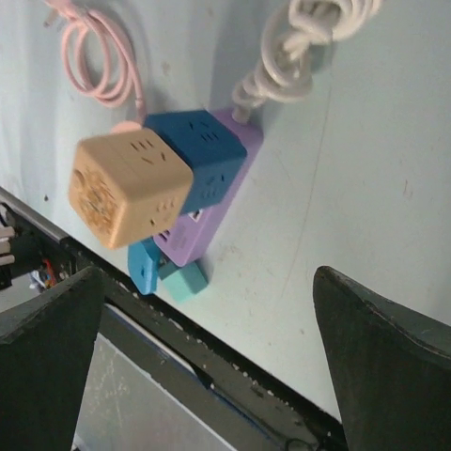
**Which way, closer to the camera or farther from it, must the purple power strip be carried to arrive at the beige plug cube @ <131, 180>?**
closer

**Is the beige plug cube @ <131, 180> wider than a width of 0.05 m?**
yes

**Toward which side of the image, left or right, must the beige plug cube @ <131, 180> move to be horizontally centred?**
right

